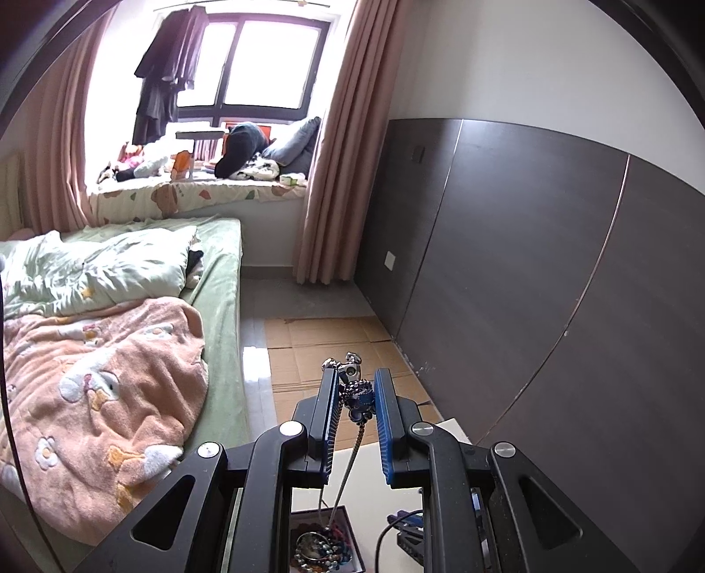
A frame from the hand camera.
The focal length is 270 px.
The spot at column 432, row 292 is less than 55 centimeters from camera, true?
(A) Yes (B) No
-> (B)
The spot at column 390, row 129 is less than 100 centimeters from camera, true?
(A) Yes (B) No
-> (B)
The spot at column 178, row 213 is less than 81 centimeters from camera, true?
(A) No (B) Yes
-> (A)
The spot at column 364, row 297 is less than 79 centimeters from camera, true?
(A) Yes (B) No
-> (B)
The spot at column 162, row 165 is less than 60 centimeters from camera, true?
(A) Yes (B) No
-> (B)
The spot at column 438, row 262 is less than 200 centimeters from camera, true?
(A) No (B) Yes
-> (B)
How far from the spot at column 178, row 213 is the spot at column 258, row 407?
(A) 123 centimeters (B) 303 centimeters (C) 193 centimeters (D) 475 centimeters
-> (A)
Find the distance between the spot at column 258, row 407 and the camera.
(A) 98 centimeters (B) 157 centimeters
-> (A)
